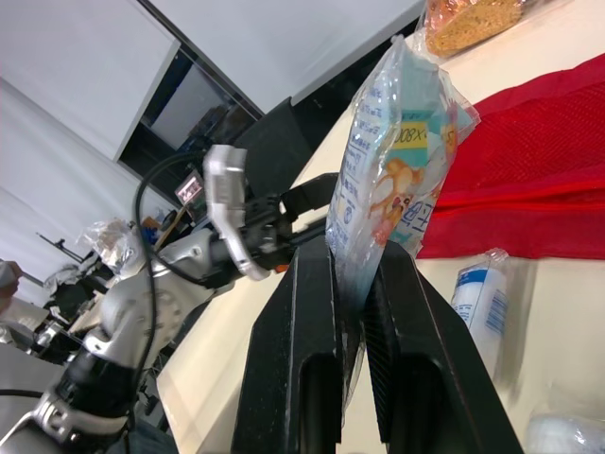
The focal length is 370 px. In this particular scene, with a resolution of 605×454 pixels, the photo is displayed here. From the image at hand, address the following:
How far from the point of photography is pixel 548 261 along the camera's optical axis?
0.219 metres

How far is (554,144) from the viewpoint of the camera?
25.2 cm

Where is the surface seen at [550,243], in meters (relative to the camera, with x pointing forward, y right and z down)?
(0.219, 0.147, 0.010)

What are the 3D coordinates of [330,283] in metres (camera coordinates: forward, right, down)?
(0.066, 0.005, 0.010)

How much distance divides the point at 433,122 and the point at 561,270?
195mm

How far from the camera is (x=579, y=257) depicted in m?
0.205

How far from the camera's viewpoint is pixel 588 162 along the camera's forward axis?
22.3 centimetres

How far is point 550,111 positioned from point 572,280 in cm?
14.2

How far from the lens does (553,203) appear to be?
228 mm

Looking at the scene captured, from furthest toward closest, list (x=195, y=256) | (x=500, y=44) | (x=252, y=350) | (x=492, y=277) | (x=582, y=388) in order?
(x=500, y=44)
(x=195, y=256)
(x=492, y=277)
(x=582, y=388)
(x=252, y=350)

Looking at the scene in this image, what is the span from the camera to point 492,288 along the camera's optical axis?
8.52 inches

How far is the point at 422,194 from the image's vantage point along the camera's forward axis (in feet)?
0.232

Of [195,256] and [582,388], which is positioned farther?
[195,256]

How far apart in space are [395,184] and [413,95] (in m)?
0.016

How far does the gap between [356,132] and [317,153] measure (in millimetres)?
659

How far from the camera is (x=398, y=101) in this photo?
0.212 feet

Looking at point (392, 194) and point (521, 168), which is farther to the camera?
point (521, 168)

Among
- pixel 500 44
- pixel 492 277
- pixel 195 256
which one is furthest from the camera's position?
pixel 500 44

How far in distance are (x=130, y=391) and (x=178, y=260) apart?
110 millimetres

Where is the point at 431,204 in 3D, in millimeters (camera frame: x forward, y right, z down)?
(78, 27, -5)

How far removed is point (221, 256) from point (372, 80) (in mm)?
245

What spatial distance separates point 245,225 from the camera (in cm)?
28.7
